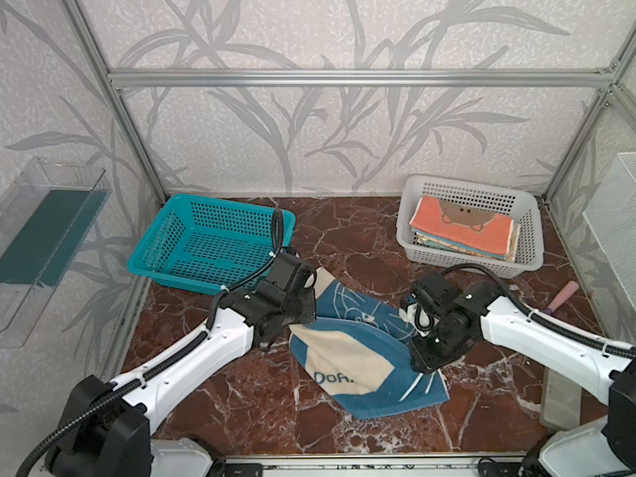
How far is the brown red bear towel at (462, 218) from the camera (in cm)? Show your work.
Endpoints: (411, 202), (512, 235)
Real span ≈ 27.9 cm
Apparent span = √((512 - 411)² + (235 - 202)²) = 106 px
Focal length ≈ 410 px
Depth = focal length · real span / apparent span = 410 · 27.9 / 106 = 107.9 cm
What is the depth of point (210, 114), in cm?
107.9
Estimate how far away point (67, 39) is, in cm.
85.7
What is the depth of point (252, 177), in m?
1.24
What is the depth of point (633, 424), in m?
0.44
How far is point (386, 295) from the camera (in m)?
1.02
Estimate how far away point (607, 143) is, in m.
1.04
